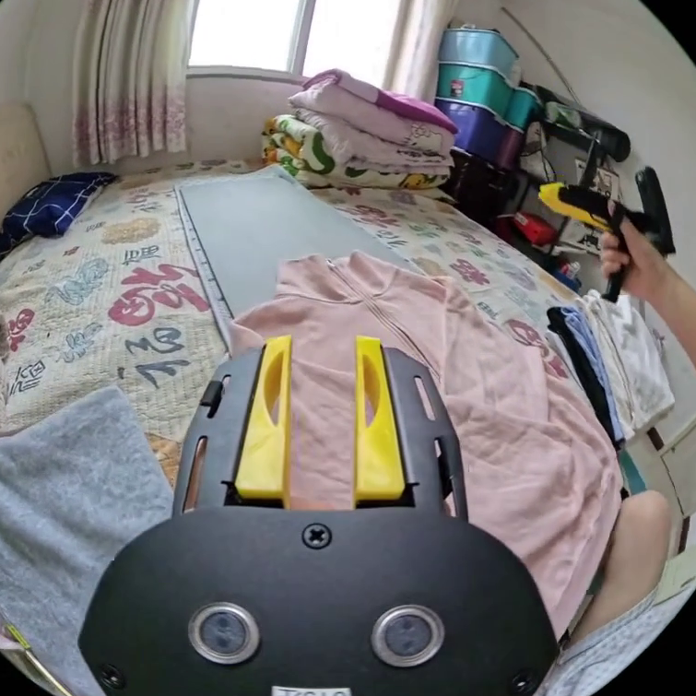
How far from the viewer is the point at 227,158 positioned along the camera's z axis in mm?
1536

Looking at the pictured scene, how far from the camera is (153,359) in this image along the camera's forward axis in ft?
1.330

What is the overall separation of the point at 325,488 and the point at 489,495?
9.77 inches

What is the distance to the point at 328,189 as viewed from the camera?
129.3 centimetres

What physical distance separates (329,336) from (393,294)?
25.1cm

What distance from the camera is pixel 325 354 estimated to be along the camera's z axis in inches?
19.27

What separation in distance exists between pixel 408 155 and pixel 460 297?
121.4 centimetres

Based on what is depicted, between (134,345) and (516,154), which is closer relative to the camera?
(134,345)

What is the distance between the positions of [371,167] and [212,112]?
4.189 ft

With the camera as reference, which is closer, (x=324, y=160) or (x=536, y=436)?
(x=536, y=436)

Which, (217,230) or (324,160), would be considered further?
(324,160)

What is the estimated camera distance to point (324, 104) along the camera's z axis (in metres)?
0.983

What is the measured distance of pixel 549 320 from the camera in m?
0.807

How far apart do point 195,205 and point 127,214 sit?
32.3 cm

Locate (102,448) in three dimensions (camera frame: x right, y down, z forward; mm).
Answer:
(-291, 128, 209)

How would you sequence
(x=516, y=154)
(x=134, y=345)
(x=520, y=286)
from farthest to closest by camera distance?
(x=516, y=154), (x=520, y=286), (x=134, y=345)

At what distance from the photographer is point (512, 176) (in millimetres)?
2043

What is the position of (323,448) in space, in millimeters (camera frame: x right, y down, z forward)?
(-35, 150, 369)

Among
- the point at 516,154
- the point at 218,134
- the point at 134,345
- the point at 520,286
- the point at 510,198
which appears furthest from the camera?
the point at 510,198

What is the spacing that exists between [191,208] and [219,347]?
747mm

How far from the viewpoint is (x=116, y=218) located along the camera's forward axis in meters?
0.702

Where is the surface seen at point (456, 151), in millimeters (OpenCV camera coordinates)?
(961, -1621, 1700)

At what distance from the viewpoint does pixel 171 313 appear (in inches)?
18.80
